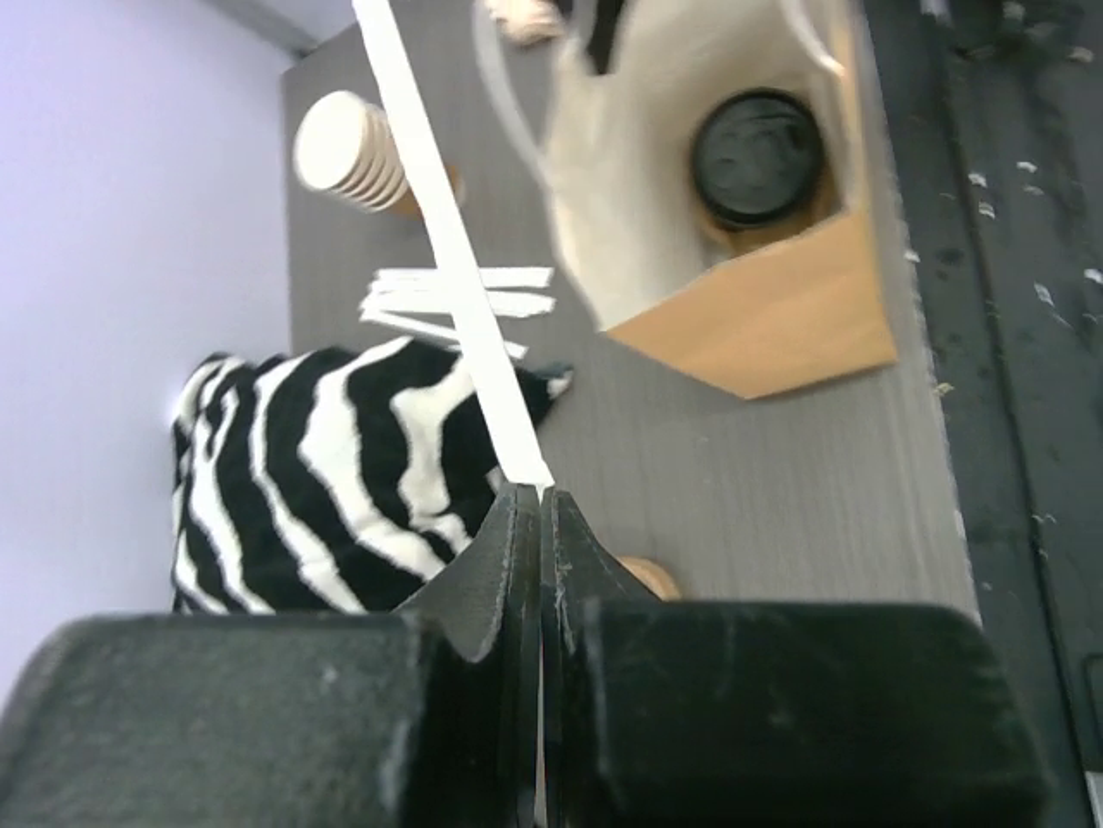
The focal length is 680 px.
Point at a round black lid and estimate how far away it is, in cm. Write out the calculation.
Position in the image: (760, 145)
Endpoints: (728, 101), (785, 214)
Size in the image = √((785 - 728)² + (214 - 101)²) = 127 px
Actual size ≈ 8.3 cm
Distance = focal length × actual size / size in the image = 680 × 8.3 / 127 = 44.4 cm
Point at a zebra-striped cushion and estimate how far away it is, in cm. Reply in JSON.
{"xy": [335, 466], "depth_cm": 58.4}
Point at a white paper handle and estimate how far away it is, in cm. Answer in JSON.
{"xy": [510, 426], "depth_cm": 15.2}
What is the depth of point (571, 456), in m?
0.629
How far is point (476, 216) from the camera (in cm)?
71.6
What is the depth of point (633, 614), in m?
0.035
